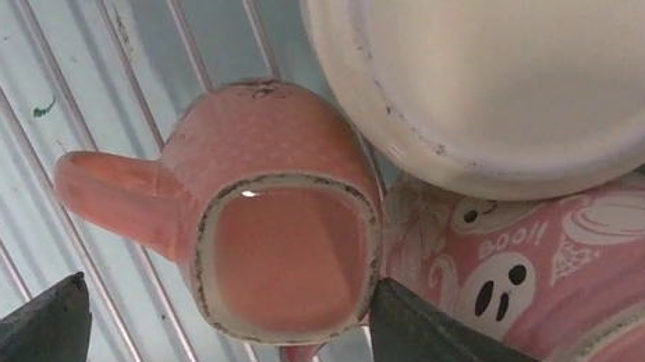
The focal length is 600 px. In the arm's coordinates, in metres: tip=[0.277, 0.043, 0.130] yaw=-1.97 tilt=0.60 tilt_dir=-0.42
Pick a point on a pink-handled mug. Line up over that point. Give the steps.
Pink-handled mug: at (252, 205)
Where the gripper would land: (228, 291)
Gap right in the image ≈ 0.005 m
Gap up in the image ≈ 0.026 m
Image right, in the arm's axes = (cos(yaw), sin(yaw)) = (cos(-1.97), sin(-1.97)) = (-0.389, -0.921)
Image up, in the arm's axes = (-sin(yaw), cos(yaw)) = (0.921, -0.389)
Move = gap right · image right + gap up · image up = 0.005 · (-0.389, -0.921) + 0.026 · (0.921, -0.389) = (0.022, -0.015) m
Target = tip + move = (0.277, 0.043) + (0.022, -0.015) = (0.299, 0.028) m
Distance to move = √(0.022² + (-0.015)²) = 0.027 m
Lined up to begin with (within 0.02 m)? 0.027 ≥ 0.02, so no
